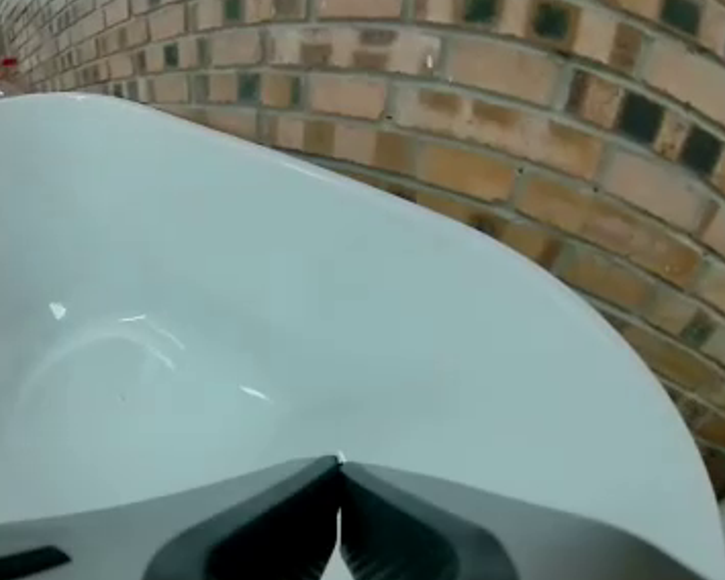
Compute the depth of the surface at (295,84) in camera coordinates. 36.2 cm
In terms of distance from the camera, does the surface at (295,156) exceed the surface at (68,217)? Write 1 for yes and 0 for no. 0
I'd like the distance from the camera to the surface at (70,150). 47.7 cm
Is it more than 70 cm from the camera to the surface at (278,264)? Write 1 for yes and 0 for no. 0
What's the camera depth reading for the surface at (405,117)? 33.2 cm
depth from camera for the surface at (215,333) 55.1 cm
